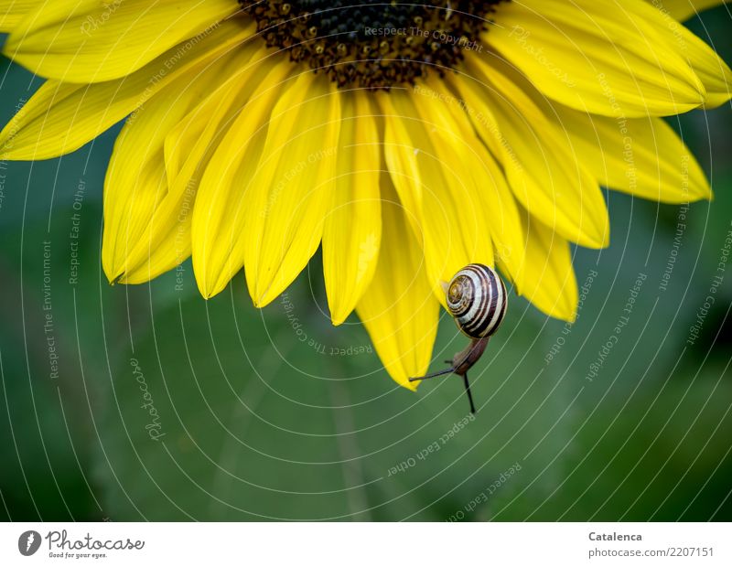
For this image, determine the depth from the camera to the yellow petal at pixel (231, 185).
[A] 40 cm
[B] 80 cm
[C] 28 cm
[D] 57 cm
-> C
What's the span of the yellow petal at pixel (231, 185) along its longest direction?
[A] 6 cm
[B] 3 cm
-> A
